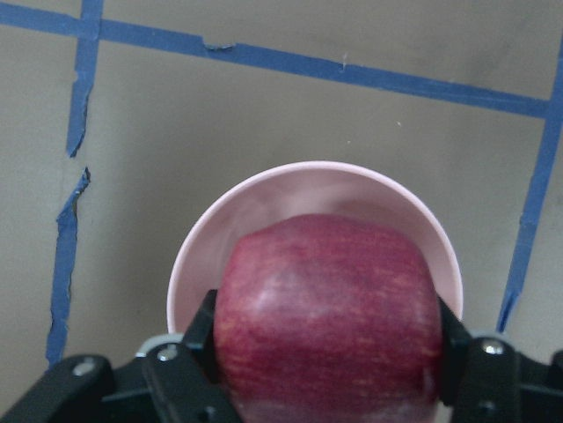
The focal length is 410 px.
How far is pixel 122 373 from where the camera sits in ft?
0.331

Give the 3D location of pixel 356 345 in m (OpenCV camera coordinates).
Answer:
(0.018, 0.035, 0.108)

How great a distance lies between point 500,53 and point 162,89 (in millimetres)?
174

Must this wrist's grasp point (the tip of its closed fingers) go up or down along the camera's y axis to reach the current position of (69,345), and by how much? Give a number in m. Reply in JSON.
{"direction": "down", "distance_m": 0.033}

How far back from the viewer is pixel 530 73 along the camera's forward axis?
0.215 metres

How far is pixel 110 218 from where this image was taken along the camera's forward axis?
0.210 m

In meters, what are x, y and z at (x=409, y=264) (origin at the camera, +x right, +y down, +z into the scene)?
(0.036, 0.016, 0.122)

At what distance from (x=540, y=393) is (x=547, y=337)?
171 mm

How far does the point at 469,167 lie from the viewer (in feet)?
0.719

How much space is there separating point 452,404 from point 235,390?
0.058 metres

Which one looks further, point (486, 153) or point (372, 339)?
point (486, 153)

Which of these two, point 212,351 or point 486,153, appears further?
point 486,153

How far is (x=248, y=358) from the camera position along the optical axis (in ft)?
0.361

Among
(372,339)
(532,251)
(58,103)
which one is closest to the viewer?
(372,339)

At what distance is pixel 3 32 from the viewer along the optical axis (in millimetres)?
194

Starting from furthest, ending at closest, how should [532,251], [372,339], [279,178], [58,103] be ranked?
[532,251] > [58,103] > [279,178] > [372,339]

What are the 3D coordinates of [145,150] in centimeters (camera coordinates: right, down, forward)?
(-7.2, -3.0, 20.6)

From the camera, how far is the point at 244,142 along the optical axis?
209mm

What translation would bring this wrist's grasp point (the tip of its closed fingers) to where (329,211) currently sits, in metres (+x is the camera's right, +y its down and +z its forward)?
(0.007, -0.038, 0.032)

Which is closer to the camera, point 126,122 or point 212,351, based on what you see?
point 212,351

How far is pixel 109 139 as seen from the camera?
205 millimetres

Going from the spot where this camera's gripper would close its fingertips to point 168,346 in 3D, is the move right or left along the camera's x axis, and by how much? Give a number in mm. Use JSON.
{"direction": "left", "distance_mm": 44}

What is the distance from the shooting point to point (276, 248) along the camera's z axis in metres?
0.124

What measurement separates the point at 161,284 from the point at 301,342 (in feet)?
0.421

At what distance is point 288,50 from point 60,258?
0.515 feet

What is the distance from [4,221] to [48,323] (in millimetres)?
57

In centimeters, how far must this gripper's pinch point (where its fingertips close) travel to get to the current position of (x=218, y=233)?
5.5
